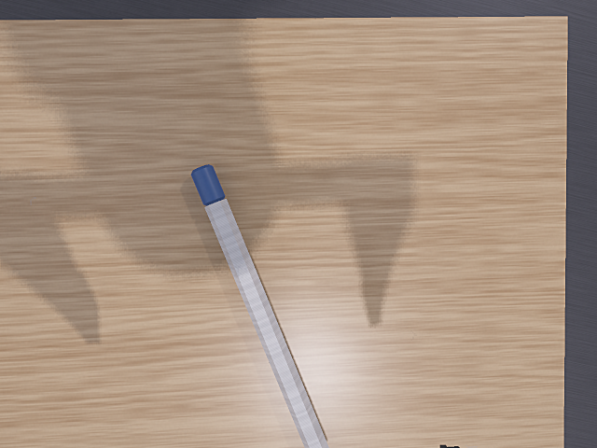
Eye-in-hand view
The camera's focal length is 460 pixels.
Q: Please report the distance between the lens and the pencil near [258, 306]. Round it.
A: 0.16 m
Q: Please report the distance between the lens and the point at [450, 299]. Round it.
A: 0.17 m
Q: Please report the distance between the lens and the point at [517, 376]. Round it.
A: 0.18 m
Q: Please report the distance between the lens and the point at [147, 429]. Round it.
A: 0.17 m
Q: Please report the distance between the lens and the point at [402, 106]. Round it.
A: 0.17 m
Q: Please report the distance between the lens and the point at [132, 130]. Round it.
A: 0.16 m
